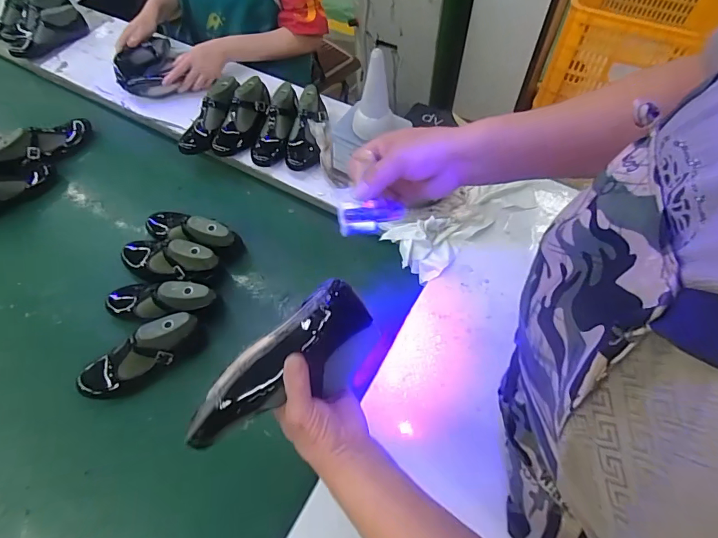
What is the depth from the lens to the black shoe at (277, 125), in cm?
88.0
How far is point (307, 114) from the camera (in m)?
0.837
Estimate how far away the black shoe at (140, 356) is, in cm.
66.5
